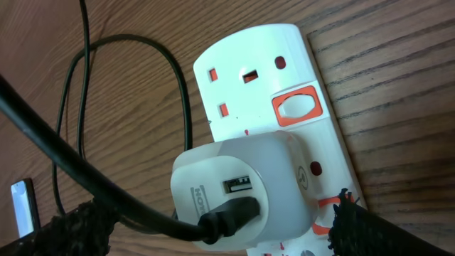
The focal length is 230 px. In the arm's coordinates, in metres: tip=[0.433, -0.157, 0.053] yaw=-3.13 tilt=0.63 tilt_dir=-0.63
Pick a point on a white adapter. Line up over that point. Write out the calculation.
White adapter: pixel (247, 166)
Spot straight below the gripper: (229, 208)
Error right in the image ≈ 0.009 m
Error up in the image ≈ 0.020 m
Image right, in the arm's axes = (cos(yaw), sin(yaw)) = (cos(-3.13), sin(-3.13)) = (-1.000, -0.012)
Image up, in the arm's axes = (-sin(yaw), cos(yaw)) = (0.012, -1.000)
Move = error right × image right + error up × image up = 0.009 × (-1.000, -0.012) + 0.020 × (0.012, -1.000) = (-0.009, -0.020) m
Goal = tip + move = (0.433, -0.157) + (-0.009, -0.020) = (0.424, -0.177) m
Length of the move = √((-0.009)² + (-0.020)²) = 0.022 m
Already lined up (within 0.02 m)? 0.022 ≥ 0.02, so no
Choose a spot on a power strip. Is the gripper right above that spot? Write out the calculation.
Power strip: pixel (263, 89)
Spot straight below the gripper: (229, 208)
Error right in the image ≈ 0.002 m
Error up in the image ≈ 0.053 m
Image right, in the arm's axes = (cos(yaw), sin(yaw)) = (cos(-3.13), sin(-3.13)) = (-1.000, -0.012)
Image up, in the arm's axes = (-sin(yaw), cos(yaw)) = (0.012, -1.000)
Move = error right × image right + error up × image up = 0.002 × (-1.000, -0.012) + 0.053 × (0.012, -1.000) = (-0.001, -0.053) m
Goal = tip + move = (0.433, -0.157) + (-0.001, -0.053) = (0.432, -0.210) m
Length of the move = √((-0.001)² + (-0.053)²) = 0.053 m
Lined up (within 0.02 m)? 0.053 ≥ 0.02, so no
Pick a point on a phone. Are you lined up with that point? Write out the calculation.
Phone: pixel (23, 192)
Spot straight below the gripper: (229, 208)
Error right in the image ≈ -0.415 m
Error up in the image ≈ -0.090 m, after correcting for the viewing angle (in raw pixels, the point is above the landing spot)
Image right, in the arm's axes = (cos(yaw), sin(yaw)) = (cos(-3.13), sin(-3.13)) = (-1.000, -0.012)
Image up, in the arm's axes = (-sin(yaw), cos(yaw)) = (0.012, -1.000)
Move = error right × image right + error up × image up = -0.415 × (-1.000, -0.012) + (-0.090) × (0.012, -1.000) = (0.414, 0.095) m
Goal = tip + move = (0.433, -0.157) + (0.414, 0.095) = (0.847, -0.062) m
Length of the move = √(0.414² + 0.095²) = 0.425 m
Lined up (within 0.02 m)? 0.425 ≥ 0.02, so no
